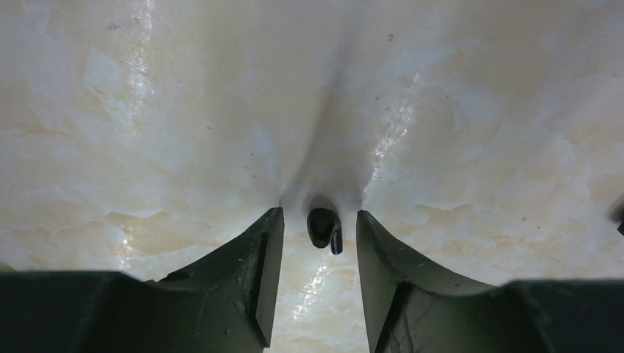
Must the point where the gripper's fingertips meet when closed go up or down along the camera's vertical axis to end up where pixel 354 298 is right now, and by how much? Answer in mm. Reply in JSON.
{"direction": "down", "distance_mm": 55}

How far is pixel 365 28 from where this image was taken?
0.113m

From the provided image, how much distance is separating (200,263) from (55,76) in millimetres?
98

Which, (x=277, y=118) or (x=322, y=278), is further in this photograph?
(x=322, y=278)

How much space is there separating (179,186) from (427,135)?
0.113 metres

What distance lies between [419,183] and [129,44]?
13.1 cm

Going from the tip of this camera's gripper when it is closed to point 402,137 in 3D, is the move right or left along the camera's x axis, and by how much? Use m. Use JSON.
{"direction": "right", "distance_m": 0.036}

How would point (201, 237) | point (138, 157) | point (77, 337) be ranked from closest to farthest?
point (77, 337), point (138, 157), point (201, 237)

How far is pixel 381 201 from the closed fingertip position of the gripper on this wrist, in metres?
0.032

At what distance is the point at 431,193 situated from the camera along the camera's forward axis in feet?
0.497

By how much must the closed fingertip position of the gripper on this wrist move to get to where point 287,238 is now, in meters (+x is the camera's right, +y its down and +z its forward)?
(-0.015, 0.013, 0.016)

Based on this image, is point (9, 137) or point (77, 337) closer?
point (77, 337)

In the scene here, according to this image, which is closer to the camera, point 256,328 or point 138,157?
point 256,328

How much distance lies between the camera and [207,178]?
0.474ft

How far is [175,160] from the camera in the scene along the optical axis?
140 millimetres

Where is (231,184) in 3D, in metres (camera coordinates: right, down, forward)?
(-0.040, 0.004, 0.147)

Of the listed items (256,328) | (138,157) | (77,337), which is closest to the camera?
(77,337)

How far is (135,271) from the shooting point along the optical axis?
0.176 metres

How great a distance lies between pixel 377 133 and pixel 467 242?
0.083m

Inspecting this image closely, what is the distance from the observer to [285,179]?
0.146m

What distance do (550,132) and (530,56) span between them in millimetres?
37

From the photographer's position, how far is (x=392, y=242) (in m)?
0.102

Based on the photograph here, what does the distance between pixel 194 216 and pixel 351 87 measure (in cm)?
9.7

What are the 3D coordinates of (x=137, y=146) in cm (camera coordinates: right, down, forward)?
(-7.7, -1.3, 13.5)

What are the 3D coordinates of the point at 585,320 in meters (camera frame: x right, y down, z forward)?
(0.027, 0.014, 0.031)

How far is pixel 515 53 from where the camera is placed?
118mm

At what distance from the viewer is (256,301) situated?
8.5 centimetres
